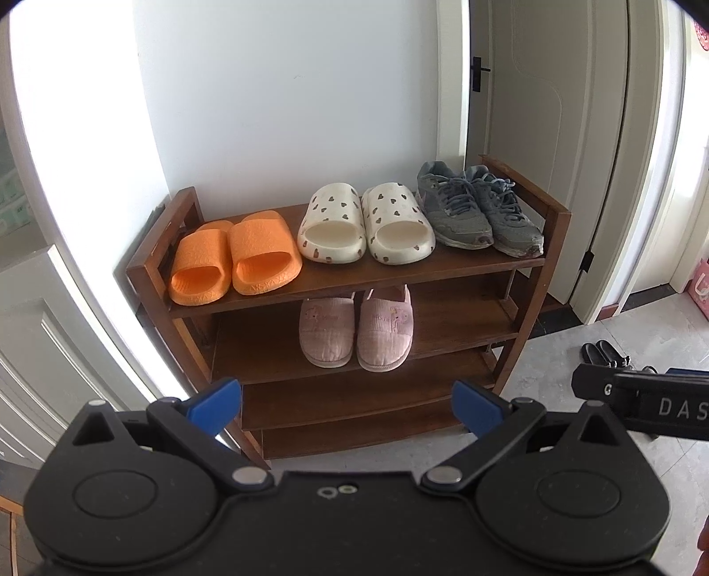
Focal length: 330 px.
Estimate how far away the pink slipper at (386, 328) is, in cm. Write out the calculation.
True size ≈ 9.9 cm
Edge pixels: (359, 328), (413, 328)
Size in pixels = 413 − 359 = 54 px
Depth = focal length × true size / size in pixels = 330 × 9.9 / 54 = 60.5 cm
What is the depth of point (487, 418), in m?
0.107
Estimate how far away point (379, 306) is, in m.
0.608
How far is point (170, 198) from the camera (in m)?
0.623
